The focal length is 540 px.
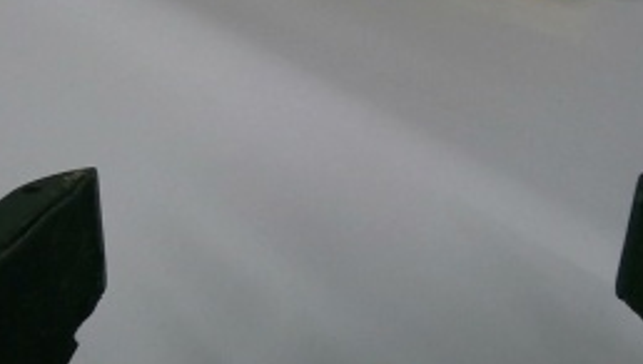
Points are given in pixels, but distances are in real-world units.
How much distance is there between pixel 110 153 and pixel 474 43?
0.150 m

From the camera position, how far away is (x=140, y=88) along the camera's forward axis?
0.214 m

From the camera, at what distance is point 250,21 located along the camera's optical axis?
0.241 meters

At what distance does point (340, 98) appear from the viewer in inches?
8.09

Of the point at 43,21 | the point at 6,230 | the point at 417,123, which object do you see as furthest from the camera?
the point at 43,21

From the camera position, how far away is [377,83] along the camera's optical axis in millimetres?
210

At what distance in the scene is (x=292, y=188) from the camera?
0.179 m

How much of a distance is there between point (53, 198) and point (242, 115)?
13.0cm

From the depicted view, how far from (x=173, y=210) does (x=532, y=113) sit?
0.130m

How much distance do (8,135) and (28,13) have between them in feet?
0.285

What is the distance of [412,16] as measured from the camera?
23.7 cm

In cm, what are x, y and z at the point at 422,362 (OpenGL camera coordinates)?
(2.5, -4.6, -14.1)

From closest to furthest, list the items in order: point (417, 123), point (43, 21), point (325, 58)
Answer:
1. point (417, 123)
2. point (325, 58)
3. point (43, 21)

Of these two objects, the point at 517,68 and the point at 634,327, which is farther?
the point at 517,68

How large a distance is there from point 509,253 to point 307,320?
62 mm

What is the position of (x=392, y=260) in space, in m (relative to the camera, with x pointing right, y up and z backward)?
(0.021, -0.023, -0.160)

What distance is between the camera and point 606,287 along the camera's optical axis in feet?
0.501

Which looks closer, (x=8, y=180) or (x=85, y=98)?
(x=8, y=180)

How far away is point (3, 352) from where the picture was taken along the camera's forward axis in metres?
0.063

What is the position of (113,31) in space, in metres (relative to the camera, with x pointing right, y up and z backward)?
(-0.095, 0.069, -0.241)

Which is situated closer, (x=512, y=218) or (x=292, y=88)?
(x=512, y=218)

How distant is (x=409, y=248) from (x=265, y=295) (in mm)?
45

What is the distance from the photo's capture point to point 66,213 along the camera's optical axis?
7.4 cm
